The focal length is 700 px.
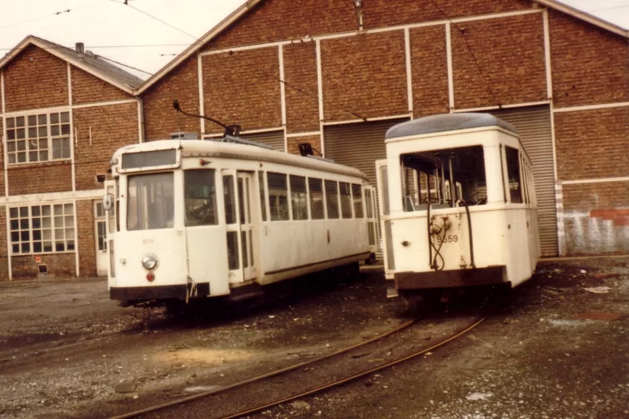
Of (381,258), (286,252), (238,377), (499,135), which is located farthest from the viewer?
(381,258)

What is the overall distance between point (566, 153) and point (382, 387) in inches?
634

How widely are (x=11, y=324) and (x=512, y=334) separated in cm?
930

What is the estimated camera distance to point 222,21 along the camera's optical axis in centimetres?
2355

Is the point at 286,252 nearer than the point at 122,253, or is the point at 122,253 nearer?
the point at 122,253

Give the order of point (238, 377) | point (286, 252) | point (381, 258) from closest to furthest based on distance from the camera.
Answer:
point (238, 377)
point (286, 252)
point (381, 258)

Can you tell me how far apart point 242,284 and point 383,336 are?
10.1 feet

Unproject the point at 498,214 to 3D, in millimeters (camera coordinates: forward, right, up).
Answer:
(9703, 2568, -75)

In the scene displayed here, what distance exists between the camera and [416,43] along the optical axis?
21.8m

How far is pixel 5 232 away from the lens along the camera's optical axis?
83.0 feet

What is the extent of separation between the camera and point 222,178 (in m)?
11.2

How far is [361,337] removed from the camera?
9484mm

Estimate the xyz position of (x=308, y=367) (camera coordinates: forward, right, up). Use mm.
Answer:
(7727, -63, -1751)

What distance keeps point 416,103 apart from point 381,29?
2655mm

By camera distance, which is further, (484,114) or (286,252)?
(286,252)

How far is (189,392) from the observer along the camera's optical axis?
6.91 m

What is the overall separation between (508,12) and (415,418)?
18.1 meters

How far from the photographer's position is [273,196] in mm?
12688

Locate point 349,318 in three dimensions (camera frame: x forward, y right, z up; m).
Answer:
(11.38, 0.58, -1.78)

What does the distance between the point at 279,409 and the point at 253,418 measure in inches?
12.4

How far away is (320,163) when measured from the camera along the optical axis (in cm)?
1530

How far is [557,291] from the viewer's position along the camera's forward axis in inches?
503
